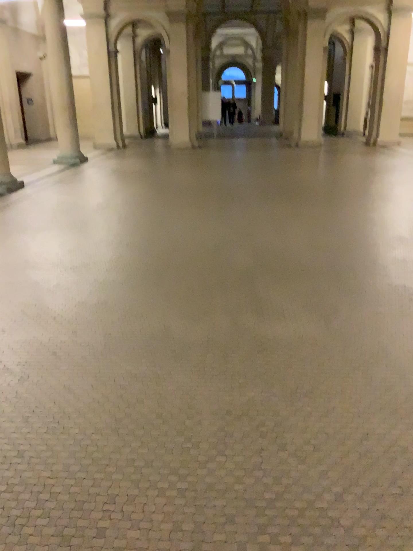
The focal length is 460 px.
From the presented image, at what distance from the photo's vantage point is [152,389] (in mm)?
2461

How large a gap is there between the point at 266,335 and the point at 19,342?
1.61 m

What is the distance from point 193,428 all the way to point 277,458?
0.42 m

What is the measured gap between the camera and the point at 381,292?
360cm

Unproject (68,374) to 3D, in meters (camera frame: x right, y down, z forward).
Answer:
(-0.78, 0.60, 2.61)

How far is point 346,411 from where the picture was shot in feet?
7.43

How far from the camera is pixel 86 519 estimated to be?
171cm

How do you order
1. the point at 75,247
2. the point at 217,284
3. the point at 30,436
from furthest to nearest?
1. the point at 75,247
2. the point at 217,284
3. the point at 30,436

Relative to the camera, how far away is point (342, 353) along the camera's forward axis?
9.09ft

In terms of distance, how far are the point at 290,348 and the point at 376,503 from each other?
1159mm

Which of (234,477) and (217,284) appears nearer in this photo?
(234,477)

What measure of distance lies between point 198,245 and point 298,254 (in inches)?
41.6

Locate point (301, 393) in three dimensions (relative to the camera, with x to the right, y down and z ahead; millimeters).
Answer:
(503, 655, 2404)

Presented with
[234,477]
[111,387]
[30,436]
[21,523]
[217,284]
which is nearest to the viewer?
[21,523]

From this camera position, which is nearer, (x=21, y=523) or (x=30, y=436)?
(x=21, y=523)

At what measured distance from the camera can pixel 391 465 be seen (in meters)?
1.94

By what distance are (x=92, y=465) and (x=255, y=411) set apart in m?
0.81

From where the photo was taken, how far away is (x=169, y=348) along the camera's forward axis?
9.36 feet

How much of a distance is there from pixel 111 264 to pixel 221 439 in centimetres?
257

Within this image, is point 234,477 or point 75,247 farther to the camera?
point 75,247

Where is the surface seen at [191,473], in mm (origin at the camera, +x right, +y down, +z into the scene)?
(-59, 851, 1904)

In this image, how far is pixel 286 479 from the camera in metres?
1.87

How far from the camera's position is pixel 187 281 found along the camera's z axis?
3.89m
